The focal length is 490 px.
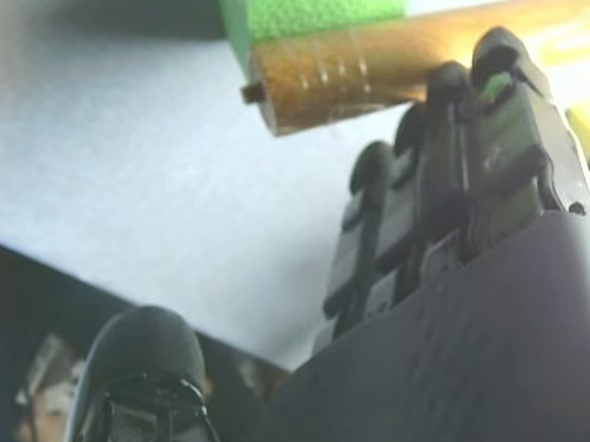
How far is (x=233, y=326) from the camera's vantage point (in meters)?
0.478

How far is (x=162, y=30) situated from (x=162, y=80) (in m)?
0.026

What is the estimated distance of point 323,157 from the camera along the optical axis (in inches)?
13.01

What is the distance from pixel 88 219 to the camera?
0.307 meters

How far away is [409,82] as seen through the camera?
170mm

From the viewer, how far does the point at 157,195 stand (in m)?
0.310

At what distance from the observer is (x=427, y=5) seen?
26.0 centimetres

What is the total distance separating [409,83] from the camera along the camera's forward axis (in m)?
0.170

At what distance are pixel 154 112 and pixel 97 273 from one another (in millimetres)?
136

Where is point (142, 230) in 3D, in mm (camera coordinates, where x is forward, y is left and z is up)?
(330, 92, -6)

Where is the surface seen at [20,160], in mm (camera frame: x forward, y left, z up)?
(262, 128, 29)

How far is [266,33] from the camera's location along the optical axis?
0.554 ft

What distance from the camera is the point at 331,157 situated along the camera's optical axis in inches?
13.10

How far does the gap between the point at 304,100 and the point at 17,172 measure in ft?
0.561

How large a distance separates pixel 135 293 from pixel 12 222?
0.108 m

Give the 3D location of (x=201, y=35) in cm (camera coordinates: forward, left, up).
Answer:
(23.8, 4.1, 8.5)

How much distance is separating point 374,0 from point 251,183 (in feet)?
0.578
